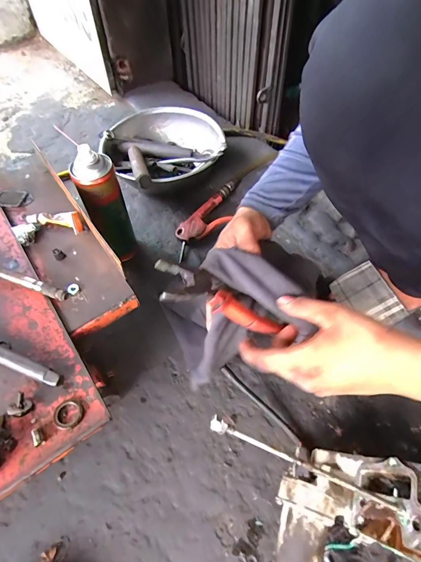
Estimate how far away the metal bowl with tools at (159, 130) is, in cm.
70.8
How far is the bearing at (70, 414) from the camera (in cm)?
30.8
